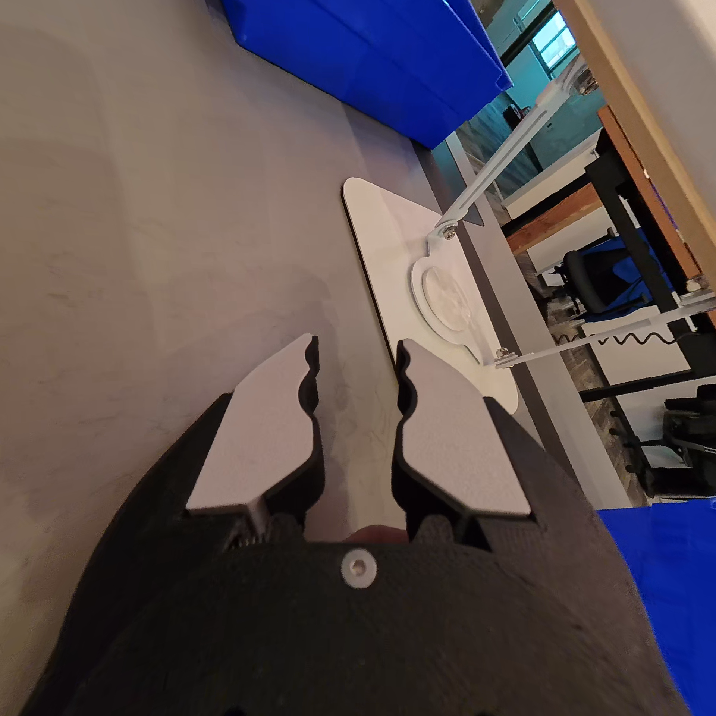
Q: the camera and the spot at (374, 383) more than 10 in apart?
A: no
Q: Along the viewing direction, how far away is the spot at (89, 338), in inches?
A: Approximately 4.3 in.
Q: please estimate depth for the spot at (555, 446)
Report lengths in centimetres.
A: Looks like 32.5 cm.
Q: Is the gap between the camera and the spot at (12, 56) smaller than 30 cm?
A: yes
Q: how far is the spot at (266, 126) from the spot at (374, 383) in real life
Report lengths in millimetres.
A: It's about 195 mm.
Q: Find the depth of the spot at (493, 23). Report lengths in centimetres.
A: About 468.2 cm.
